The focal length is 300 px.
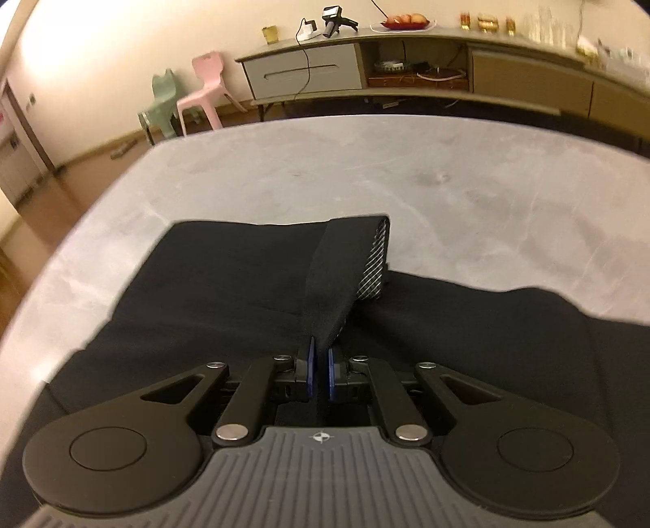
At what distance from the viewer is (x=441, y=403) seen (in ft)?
0.21

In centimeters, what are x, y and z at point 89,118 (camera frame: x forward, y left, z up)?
(224.6, 248.1, 164.0)

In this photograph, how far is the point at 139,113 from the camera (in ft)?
5.82

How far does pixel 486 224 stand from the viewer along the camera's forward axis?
214mm

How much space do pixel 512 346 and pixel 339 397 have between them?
0.12 meters

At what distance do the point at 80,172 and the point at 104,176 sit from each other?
988mm

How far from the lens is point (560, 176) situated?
230 mm

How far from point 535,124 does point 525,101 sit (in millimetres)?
152

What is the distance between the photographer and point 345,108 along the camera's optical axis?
4.740 feet

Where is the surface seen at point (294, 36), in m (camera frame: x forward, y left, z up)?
(1.359, 0.147, 1.348)

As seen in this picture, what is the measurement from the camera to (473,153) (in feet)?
0.90

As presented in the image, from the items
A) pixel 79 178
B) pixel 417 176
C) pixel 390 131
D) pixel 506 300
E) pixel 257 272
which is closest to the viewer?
pixel 506 300

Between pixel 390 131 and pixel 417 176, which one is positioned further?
pixel 390 131

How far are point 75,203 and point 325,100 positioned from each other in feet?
6.97

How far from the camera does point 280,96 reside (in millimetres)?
1378

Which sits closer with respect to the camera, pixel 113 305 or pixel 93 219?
pixel 113 305

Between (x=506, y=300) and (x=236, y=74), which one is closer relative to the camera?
(x=506, y=300)

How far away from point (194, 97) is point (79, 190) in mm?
1519

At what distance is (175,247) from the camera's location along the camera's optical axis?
26.5 cm

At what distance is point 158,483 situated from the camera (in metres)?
0.04

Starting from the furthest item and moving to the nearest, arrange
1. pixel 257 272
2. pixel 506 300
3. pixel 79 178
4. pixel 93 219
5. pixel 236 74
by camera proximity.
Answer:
1. pixel 79 178
2. pixel 236 74
3. pixel 93 219
4. pixel 257 272
5. pixel 506 300

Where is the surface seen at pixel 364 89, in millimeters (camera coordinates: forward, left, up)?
(1213, -205, 835)

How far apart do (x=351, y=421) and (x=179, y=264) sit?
20.0cm
